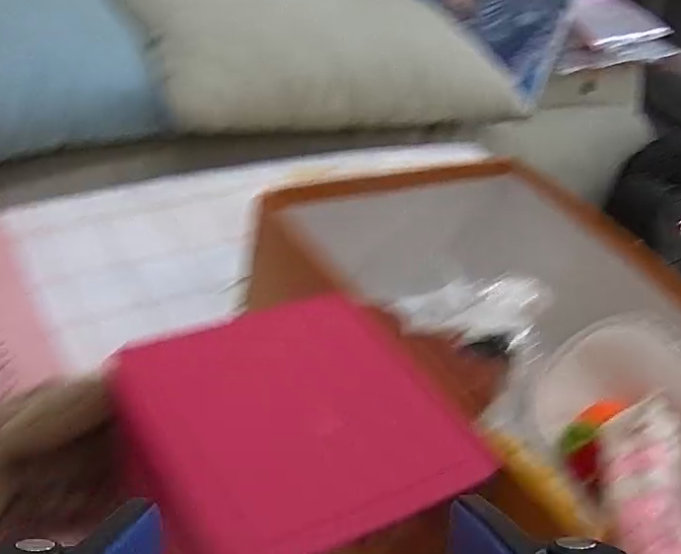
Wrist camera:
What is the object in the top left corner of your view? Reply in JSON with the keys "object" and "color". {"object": "cushion", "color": "light blue"}
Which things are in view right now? I can see a pink-red box-shaped object, an open box with brown edges, clear plastic, a pale round container, some colourful items, and blue and cream cushions.
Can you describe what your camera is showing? A blurry view shows a bright pink-red box-shaped object beside an open brown-edged box with a few items in it, with cushions in the background.
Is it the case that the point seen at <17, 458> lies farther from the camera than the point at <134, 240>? No
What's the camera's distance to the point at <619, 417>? Roughly 14.9 inches
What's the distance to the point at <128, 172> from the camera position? Roughly 26.5 inches
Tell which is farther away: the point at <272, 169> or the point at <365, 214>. The point at <272, 169>
